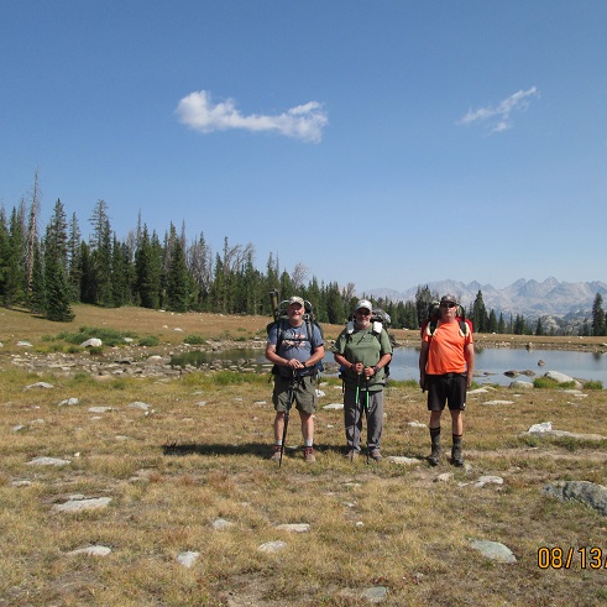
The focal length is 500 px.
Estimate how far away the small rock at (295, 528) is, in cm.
503.5
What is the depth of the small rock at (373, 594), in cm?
379.1
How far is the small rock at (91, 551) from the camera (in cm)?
434.8
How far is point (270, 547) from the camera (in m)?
4.52
